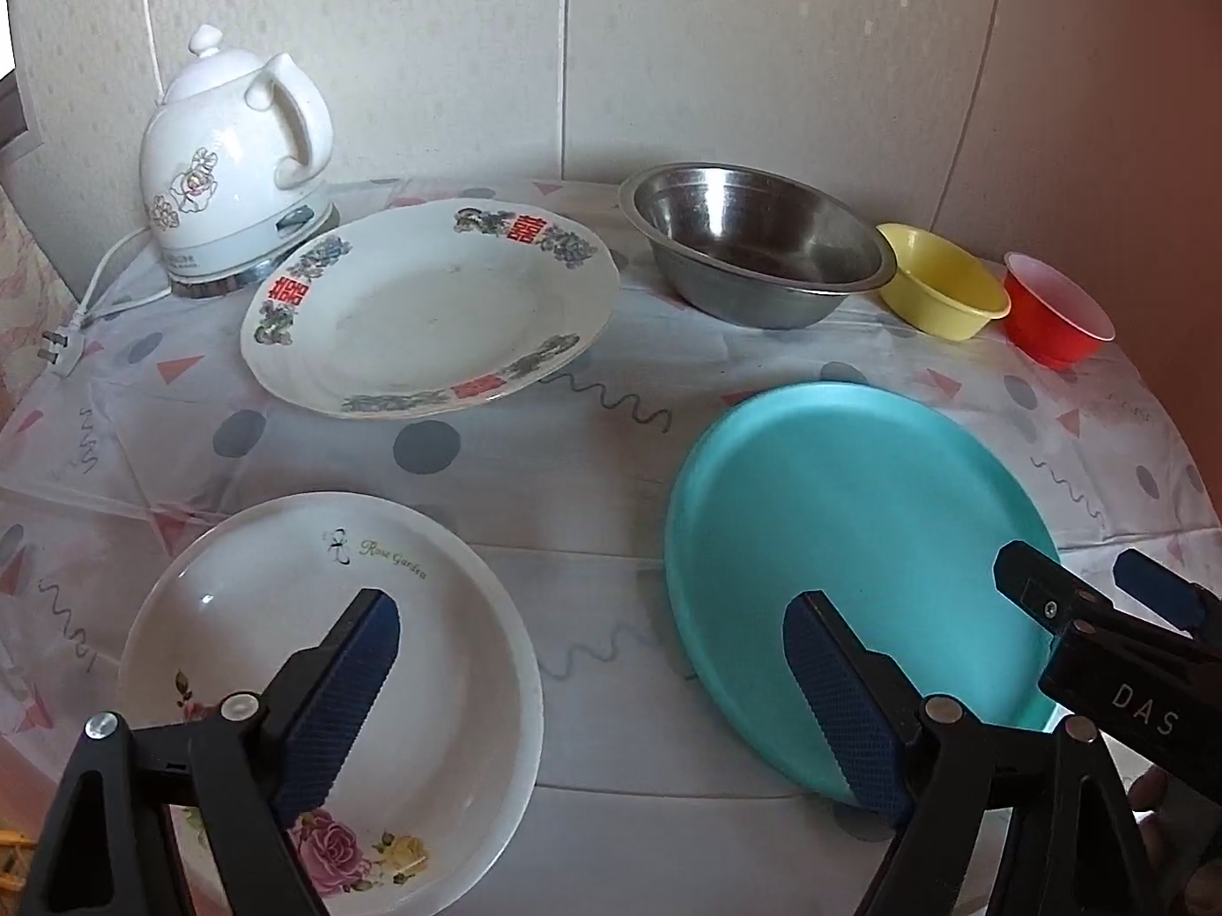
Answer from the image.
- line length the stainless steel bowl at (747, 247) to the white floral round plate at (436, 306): 21.7 cm.
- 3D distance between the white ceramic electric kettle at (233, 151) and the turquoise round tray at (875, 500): 42.4 cm.
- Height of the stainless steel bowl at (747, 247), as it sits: 5.0 cm.
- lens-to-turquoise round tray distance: 22.3 cm.
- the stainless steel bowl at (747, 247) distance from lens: 35.5 cm.
